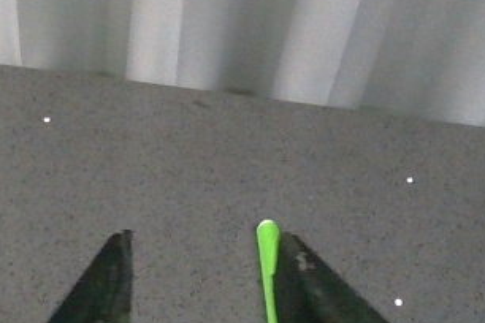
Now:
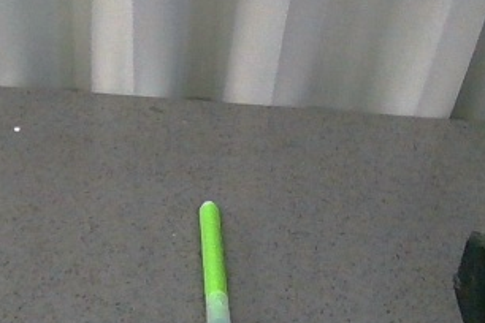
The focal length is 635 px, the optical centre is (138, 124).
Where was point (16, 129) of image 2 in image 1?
[46, 119]
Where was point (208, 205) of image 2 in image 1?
[267, 223]
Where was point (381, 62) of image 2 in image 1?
[450, 65]
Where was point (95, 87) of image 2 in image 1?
[131, 74]
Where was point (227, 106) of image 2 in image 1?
[278, 105]
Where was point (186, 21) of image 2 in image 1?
[239, 7]
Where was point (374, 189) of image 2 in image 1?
[447, 211]
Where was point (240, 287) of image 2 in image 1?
out of view
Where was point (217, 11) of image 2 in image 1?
out of view
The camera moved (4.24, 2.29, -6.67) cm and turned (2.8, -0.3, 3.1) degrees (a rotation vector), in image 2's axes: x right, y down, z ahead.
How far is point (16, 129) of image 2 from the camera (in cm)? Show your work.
Match in image 1: (46, 119)
Lens distortion: small
With the camera's turn undone = (46, 119) rotated by (-2.8, 0.3, -3.1) degrees = (50, 155)
Disparity in x = 50 − 16 = 34 px
Pixels from centre = 50 − 138 = -88 px
Depth = (focal length × move right − pixels from centre × move ahead) / disparity = (635 × 4.24 − (-88) × (-6.67)) / 34 = (2692.4 − 586.96) / 34 = 2105.44 / 34 = 61.9 cm
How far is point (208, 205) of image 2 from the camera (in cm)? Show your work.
Match in image 1: (267, 223)
Lens distortion: small
With the camera's turn undone = (267, 223) rotated by (-2.8, 0.3, -3.1) degrees = (278, 248)
Disparity in x = 278 − 208 = 70 px
Pixels from centre = 278 − 138 = 140 px
Depth = (focal length × move right − pixels from centre × move ahead) / disparity = (635 × 4.24 − 140 × (-6.67)) / 70 = (2692.4 − (-933.8)) / 70 = 3626.2 / 70 = 51.8 cm
